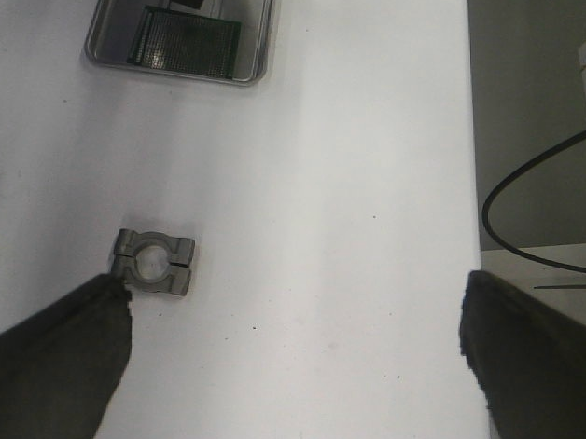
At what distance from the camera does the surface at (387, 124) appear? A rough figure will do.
The distance from the camera to the surface at (387, 124) is 0.38 m.
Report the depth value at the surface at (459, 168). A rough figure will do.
From the viewpoint of this photo, the surface at (459, 168) is 0.37 m away.
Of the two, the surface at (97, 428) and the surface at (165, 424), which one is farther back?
Measured from the camera, the farther of the surface at (97, 428) and the surface at (165, 424) is the surface at (165, 424).
